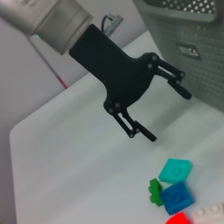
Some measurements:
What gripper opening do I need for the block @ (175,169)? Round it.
4 cm.
